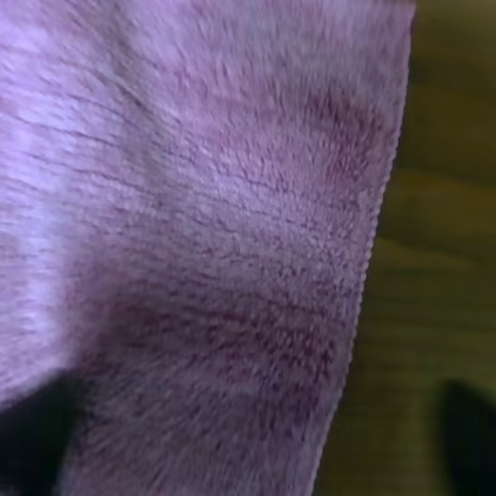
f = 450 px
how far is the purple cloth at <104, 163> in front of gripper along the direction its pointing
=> 35 mm or so.
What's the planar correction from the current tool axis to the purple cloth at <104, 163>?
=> Shift 37 mm to the left and 44 mm up.
